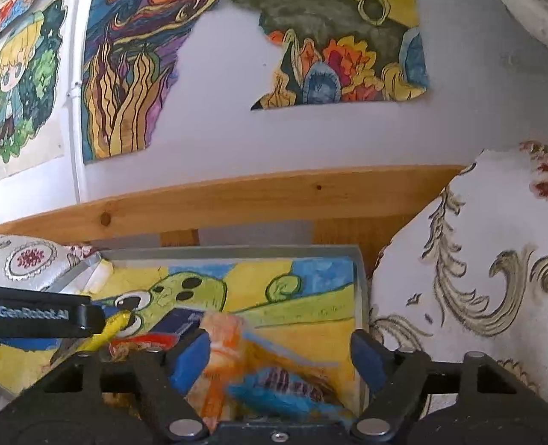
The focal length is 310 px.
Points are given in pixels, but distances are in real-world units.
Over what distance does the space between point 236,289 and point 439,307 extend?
0.682 feet

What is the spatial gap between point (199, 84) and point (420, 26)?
323 mm

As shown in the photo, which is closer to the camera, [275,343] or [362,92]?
[275,343]

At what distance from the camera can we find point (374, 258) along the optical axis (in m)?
0.336

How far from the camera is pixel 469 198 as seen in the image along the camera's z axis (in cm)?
22.4

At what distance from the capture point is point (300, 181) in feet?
1.150

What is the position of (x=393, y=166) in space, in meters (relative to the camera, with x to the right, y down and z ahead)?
(0.133, -0.065, 0.339)

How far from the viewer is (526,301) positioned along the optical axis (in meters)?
0.130

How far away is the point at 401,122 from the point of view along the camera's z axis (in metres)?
0.385

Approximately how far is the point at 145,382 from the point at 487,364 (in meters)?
0.093

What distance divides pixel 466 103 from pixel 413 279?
30.1 centimetres

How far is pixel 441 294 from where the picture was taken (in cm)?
19.3

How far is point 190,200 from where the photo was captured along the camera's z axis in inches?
14.85

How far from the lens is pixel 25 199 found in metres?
0.498

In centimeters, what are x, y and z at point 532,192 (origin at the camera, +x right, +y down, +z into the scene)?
(18.0, -2.7, 17.0)

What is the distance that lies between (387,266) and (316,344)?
0.090 m

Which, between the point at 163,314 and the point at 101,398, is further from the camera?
the point at 163,314

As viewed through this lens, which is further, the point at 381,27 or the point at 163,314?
the point at 381,27

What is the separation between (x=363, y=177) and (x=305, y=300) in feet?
0.483

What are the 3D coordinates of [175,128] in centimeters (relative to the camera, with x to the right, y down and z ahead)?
(-14.2, -13.8, 43.3)

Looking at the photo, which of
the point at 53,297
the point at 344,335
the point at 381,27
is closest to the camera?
the point at 53,297

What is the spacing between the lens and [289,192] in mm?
355

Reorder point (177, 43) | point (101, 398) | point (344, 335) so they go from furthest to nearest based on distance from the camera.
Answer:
1. point (177, 43)
2. point (344, 335)
3. point (101, 398)
